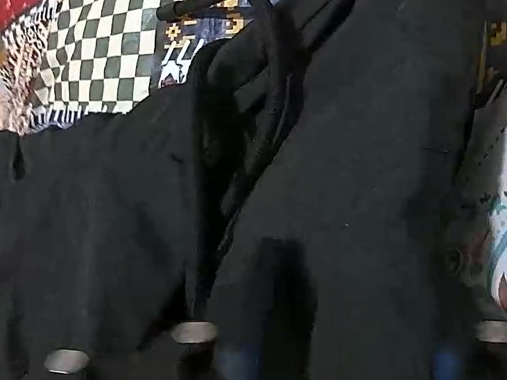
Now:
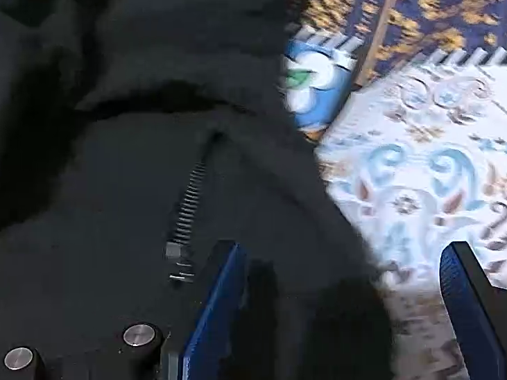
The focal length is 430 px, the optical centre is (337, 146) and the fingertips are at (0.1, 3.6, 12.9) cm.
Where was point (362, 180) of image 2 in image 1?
[506, 280]
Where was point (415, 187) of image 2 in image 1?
out of view
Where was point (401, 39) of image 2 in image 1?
out of view
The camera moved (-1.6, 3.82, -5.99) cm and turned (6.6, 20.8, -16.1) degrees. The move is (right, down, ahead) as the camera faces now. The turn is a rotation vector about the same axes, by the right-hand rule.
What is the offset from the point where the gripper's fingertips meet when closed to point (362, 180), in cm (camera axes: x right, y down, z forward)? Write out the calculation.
In image 1: (506, 280)
Lens distortion: significant, but it mostly cancels in the depth
With the camera's turn undone = (506, 280) rotated by (-6.6, -20.8, 16.1) degrees = (298, 347)
Shift in y = 347 - 180 = 167 px
Pixels from centre = 347 - 146 = 201 px
Depth = (focal length * move down - pixels from centre * move ahead) / shift = (430 * 3.82 - 201 * (-5.99)) / 167 = (1642.6 - (-1203.99)) / 167 = 2846.59 / 167 = 17.0 cm
Right of the camera = (x - centre x) * depth / focal length = (362 - 337) * 17.0 / 430 = 1.0 cm
Down from the camera = (y - centre y) * depth / focal length = (180 - 146) * 17.0 / 430 = 1.3 cm
From the fingertips = (right, down, depth) - fingertips = (1.0, 1.3, 17.0) - (0.1, 3.6, 12.9) = (0.9, -2.3, 4.1) cm
Would the fingertips close on that exact spot? no
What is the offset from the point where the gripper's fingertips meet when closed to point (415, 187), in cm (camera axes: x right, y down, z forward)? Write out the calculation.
In image 1: out of view, so can't triangulate
Depth ≈ 15.4 cm
Right of the camera = (x - centre x) * depth / focal length = (415 - 337) * 15.4 / 430 = 2.8 cm
Down from the camera = (y - centre y) * depth / focal length = (187 - 146) * 15.4 / 430 = 1.5 cm
From the fingertips = (right, down, depth) - fingertips = (2.8, 1.5, 15.4) - (0.1, 3.6, 12.9) = (2.7, -2.1, 2.5) cm
Would the fingertips close on that exact spot? no
